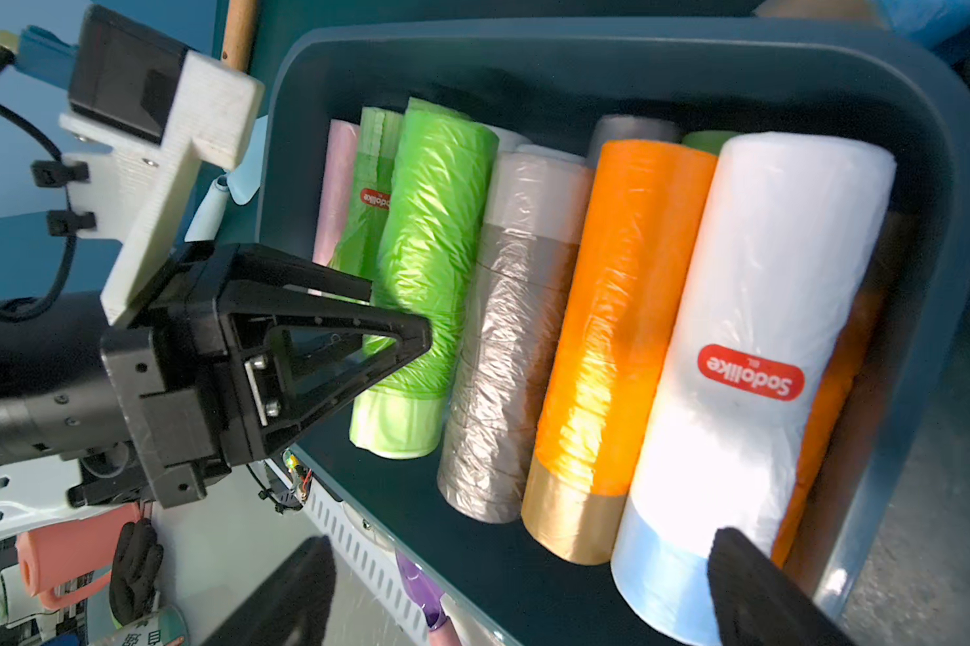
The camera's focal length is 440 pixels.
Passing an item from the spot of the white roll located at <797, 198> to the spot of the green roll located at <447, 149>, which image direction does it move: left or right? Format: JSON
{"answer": "left"}
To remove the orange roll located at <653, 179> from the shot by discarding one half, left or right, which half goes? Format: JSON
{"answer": "right"}
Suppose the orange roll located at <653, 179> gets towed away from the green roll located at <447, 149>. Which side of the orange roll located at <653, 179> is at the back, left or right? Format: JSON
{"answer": "left"}
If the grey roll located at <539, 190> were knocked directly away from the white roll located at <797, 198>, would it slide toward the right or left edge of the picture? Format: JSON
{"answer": "left"}
